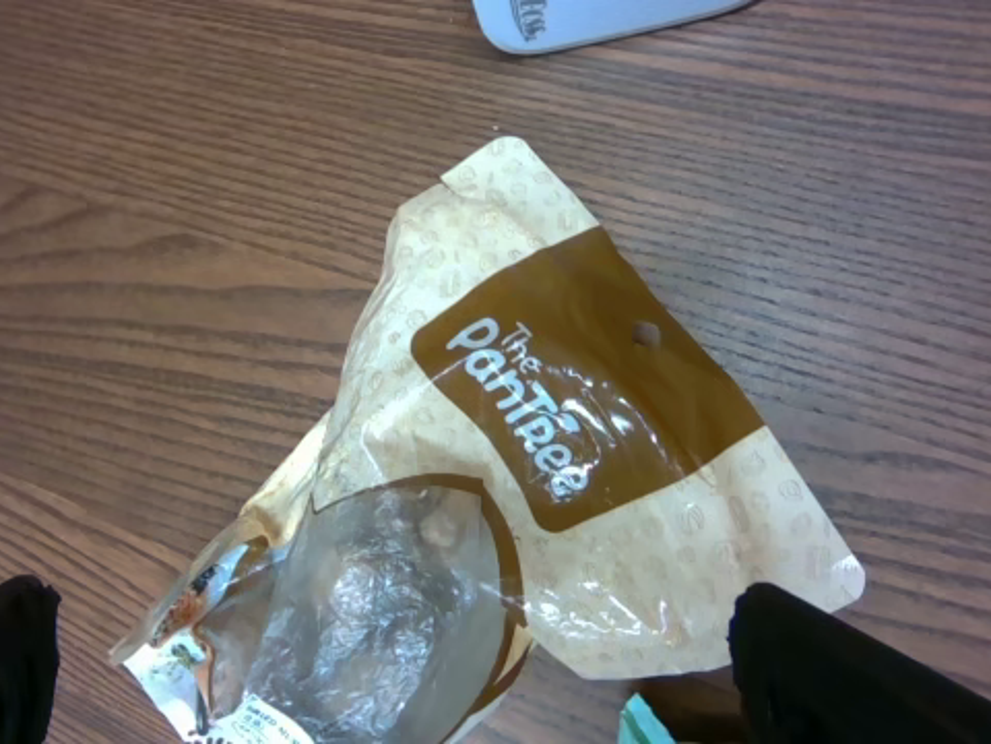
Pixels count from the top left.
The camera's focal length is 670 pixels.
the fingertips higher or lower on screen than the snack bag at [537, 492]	lower
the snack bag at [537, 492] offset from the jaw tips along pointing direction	7 cm
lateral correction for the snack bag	3 cm to the right
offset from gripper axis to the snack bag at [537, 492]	3 cm to the right, 3 cm down
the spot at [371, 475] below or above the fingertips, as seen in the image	above
